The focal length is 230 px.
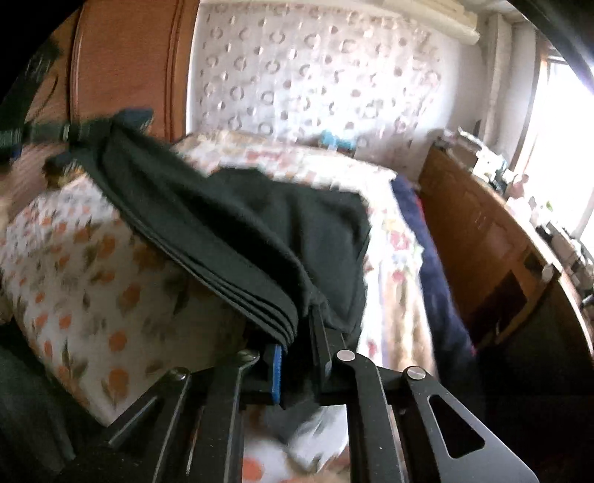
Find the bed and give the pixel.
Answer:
[74,279]

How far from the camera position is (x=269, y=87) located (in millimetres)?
1544

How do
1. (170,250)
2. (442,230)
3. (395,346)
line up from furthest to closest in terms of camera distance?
(442,230) → (395,346) → (170,250)

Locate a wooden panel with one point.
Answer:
(123, 56)

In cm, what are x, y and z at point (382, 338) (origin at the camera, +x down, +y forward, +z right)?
(17.2, 43.0, 17.2)

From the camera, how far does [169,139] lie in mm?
1117

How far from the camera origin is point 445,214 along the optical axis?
1.302 metres

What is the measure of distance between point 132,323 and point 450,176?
1.735 m

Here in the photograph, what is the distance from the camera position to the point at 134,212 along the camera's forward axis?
93 mm

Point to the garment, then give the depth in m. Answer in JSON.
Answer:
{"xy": [241, 223], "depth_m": 0.110}

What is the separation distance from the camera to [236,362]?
0.073 m

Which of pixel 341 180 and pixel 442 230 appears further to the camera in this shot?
pixel 442 230

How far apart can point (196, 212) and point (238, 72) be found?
2.077m

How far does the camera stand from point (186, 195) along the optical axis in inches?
4.22

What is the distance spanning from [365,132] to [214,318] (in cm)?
189.8

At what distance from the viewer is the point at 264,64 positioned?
140.2 centimetres

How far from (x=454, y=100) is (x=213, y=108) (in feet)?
6.933

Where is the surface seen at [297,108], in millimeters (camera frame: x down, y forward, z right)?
(-1185, 1635, -4)

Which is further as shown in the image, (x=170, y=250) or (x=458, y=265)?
(x=458, y=265)

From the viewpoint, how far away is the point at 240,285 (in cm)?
9.5
